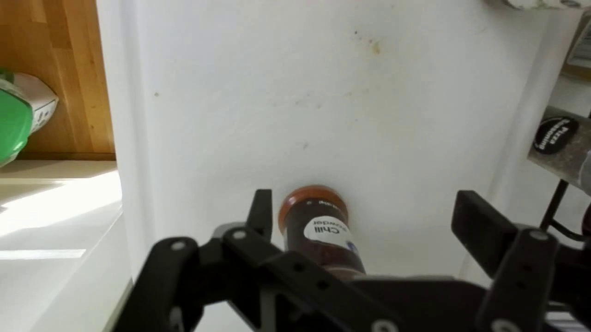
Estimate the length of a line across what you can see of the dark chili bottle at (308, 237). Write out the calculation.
Actual span ≈ 3.8 cm
Edges: (285, 244), (348, 226)
Span in the image = √((348 − 285)² + (244 − 226)²) = 66 px
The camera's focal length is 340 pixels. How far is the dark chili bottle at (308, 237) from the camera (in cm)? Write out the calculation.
Distance from the camera = focal length × actual span ÷ span in the image = 340 × 3.8 ÷ 66 = 19.6 cm
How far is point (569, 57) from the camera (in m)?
0.240
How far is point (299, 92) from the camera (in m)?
0.211
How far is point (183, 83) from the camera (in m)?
0.204
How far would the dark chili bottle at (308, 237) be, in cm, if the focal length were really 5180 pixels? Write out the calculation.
Distance from the camera = focal length × actual span ÷ span in the image = 5180 × 3.8 ÷ 66 = 298.2 cm
